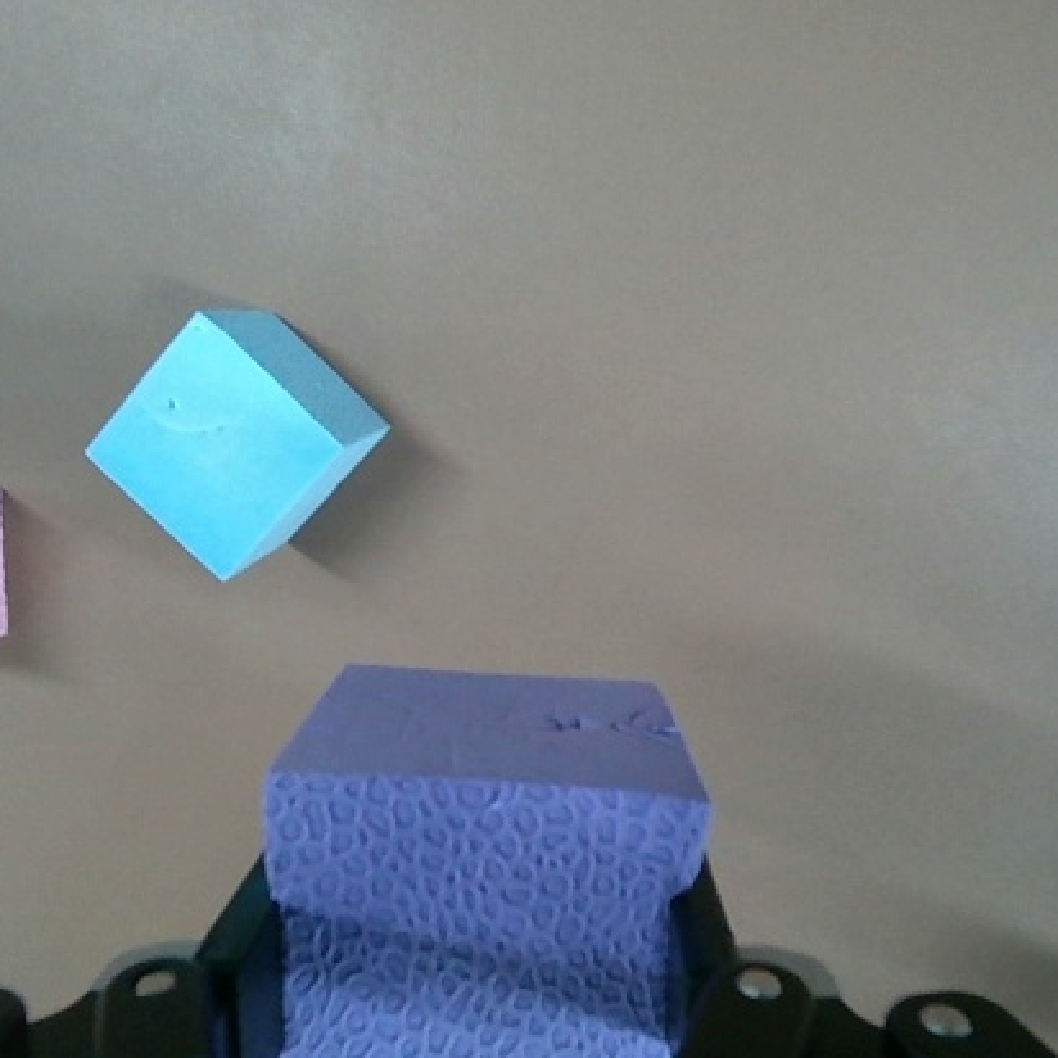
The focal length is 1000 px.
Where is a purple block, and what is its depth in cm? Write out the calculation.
Position in the image: (489, 838)
Opposite edges: (287, 911), (667, 917)
Apparent size = sqrt((667 - 287)^2 + (917 - 911)^2) = 380 px
Actual size: about 5.3 cm
Depth = focal length * actual size / apparent size = 1000 * 5.3 / 380 = 13.9 cm
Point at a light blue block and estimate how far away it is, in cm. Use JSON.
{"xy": [232, 440], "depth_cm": 30.3}
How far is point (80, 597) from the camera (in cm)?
38.5
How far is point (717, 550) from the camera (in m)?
0.36
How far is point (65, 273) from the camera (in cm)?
35.6
